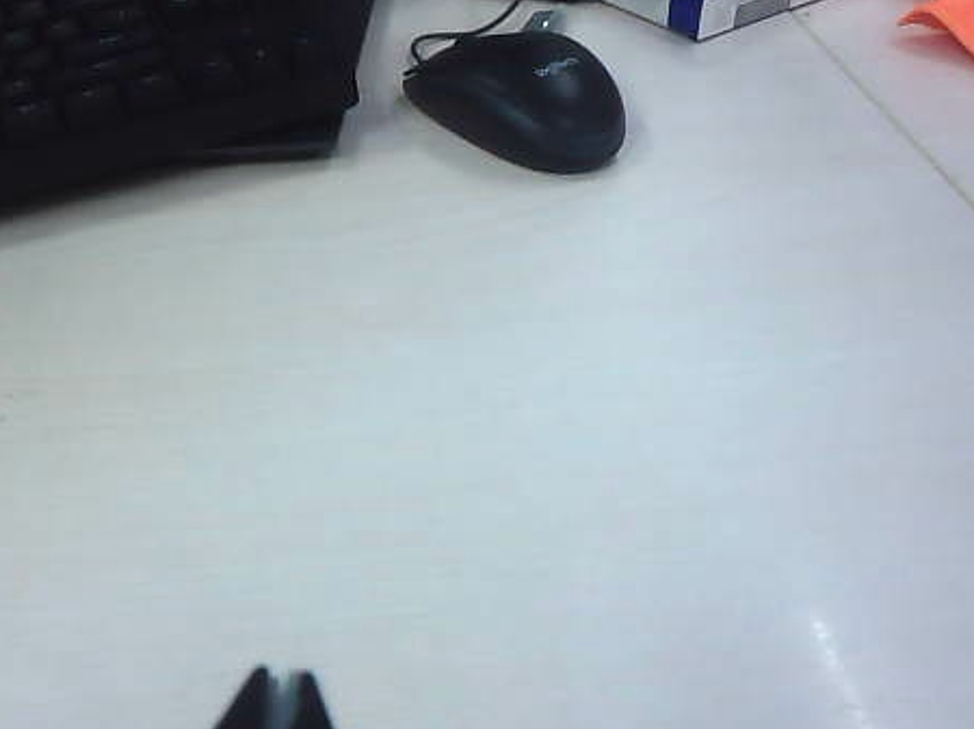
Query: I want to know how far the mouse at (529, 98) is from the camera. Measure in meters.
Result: 0.387 m.
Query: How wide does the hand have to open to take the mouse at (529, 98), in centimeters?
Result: 5.7 cm.
